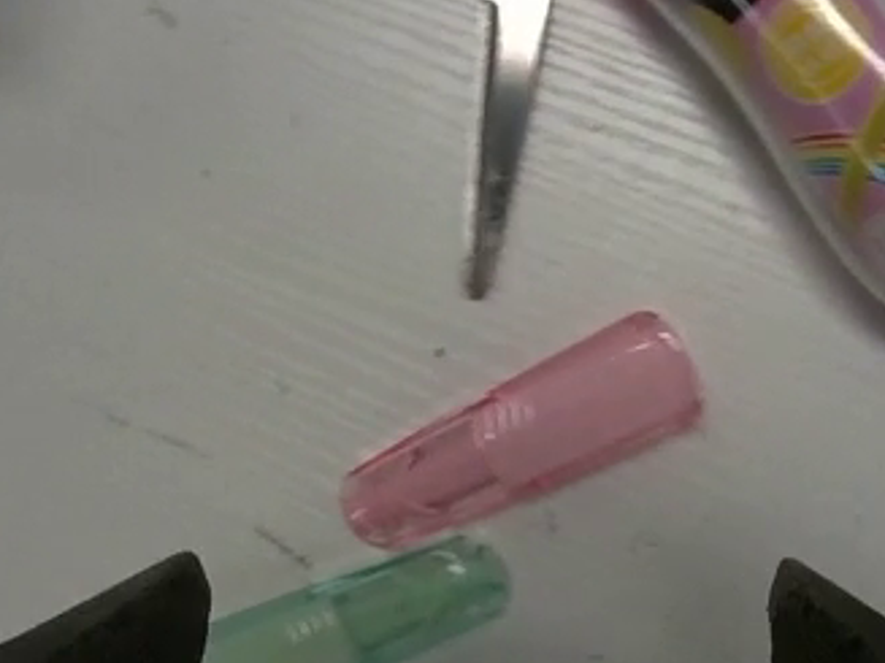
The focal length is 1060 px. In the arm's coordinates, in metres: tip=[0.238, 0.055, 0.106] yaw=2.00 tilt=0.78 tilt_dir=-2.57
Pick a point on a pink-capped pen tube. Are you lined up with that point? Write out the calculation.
Pink-capped pen tube: at (610, 396)
Spot straight below the gripper: (560, 491)
Offset right in the image ≈ 0.011 m
Offset up in the image ≈ 0.022 m
Image right, in the arm's axes = (cos(yaw), sin(yaw)) = (cos(2.00), sin(2.00)) = (-0.416, 0.909)
Image up, in the arm's axes = (-sin(yaw), cos(yaw)) = (-0.909, -0.416)
Move = offset right · image right + offset up · image up = 0.011 · (-0.416, 0.909) + 0.022 · (-0.909, -0.416) = (-0.025, 0.001) m
New position = tip + move = (0.238, 0.055) + (-0.025, 0.001) = (0.213, 0.056) m
Distance to move = √((-0.025)² + 0.001²) = 0.025 m
Lined up (within 0.02 m)? 0.025 ≥ 0.02, so no
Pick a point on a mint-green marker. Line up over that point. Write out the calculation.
Mint-green marker: at (290, 653)
Spot straight below the gripper: (560, 491)
Offset right in the image ≈ -0.063 m
Offset up in the image ≈ -0.038 m
Image right, in the arm's axes = (cos(yaw), sin(yaw)) = (cos(2.00), sin(2.00)) = (-0.416, 0.909)
Image up, in the arm's axes = (-sin(yaw), cos(yaw)) = (-0.909, -0.416)
Move = offset right · image right + offset up · image up = -0.063 · (-0.416, 0.909) + (-0.038) · (-0.909, -0.416) = (0.061, -0.041) m
New position = tip + move = (0.238, 0.055) + (0.061, -0.041) = (0.299, 0.014) m
Distance to move = √(0.061² + (-0.041)²) = 0.073 m
Lined up before moving (within 0.02 m)? 0.073 ≥ 0.02, so no
